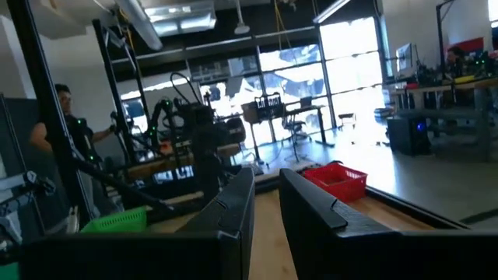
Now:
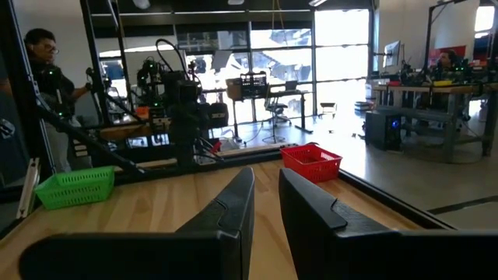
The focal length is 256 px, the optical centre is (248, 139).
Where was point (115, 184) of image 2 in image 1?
[148, 224]
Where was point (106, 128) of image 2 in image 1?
[132, 167]
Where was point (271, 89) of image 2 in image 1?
[287, 108]
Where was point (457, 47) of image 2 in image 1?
[473, 40]
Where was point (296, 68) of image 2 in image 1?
[309, 83]
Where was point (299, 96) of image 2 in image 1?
[315, 111]
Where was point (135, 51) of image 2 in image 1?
[153, 89]
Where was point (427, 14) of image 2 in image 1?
[435, 12]
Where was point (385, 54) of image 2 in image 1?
[398, 58]
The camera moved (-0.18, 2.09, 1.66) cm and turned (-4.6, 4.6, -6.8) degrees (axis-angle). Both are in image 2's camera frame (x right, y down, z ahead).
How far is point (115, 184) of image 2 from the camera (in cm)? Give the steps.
In image 1: (148, 224)
Lens distortion: small
Corrected for the turn = (148, 224) rotated by (4.6, -4.6, 6.8) degrees = (118, 191)
Disparity in y = 191 − 184 = 7 px, too small to triangulate
Depth ≈ 69.4 cm
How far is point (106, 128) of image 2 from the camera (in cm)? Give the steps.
In image 1: (132, 167)
Lens distortion: small
Corrected for the turn = (132, 167) rotated by (4.6, -4.6, 6.8) degrees = (105, 131)
Disparity in y = 131 − 128 = 3 px, too small to triangulate
Depth ≈ 168.4 cm
